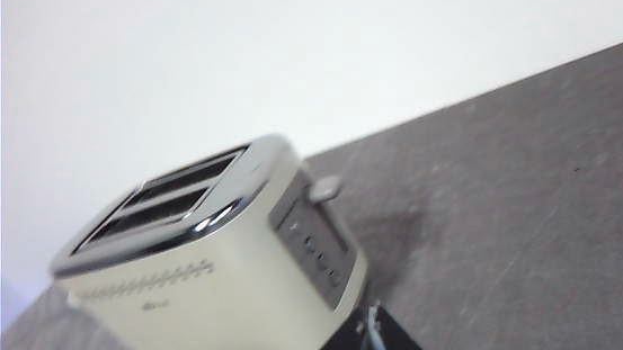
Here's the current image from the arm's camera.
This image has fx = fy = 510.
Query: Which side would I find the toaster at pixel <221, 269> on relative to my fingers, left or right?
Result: Left.
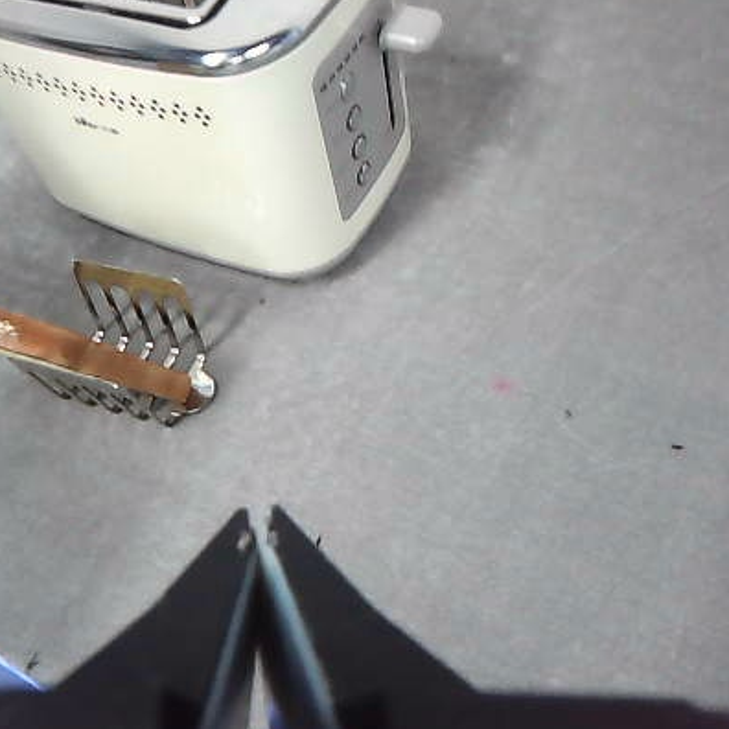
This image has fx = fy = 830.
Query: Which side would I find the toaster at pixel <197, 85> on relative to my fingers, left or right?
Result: Left.
